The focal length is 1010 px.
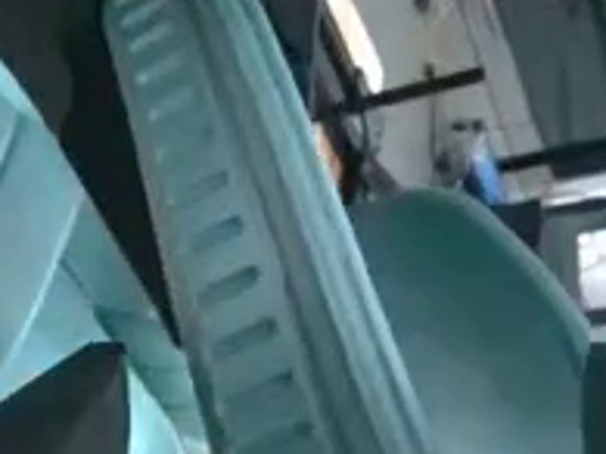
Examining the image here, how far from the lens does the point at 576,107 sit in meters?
4.894

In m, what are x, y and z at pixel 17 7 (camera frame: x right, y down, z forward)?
(-0.034, -0.026, 0.119)

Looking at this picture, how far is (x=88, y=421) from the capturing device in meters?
0.089

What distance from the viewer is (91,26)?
12.1cm

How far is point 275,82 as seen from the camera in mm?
112

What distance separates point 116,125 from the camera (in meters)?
0.125

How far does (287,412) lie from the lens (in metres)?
0.099

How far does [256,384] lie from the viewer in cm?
10.2

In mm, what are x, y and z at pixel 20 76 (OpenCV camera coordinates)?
(-34, -18, 121)

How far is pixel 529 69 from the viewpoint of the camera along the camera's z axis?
492.7cm

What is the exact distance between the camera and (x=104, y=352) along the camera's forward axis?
107 mm
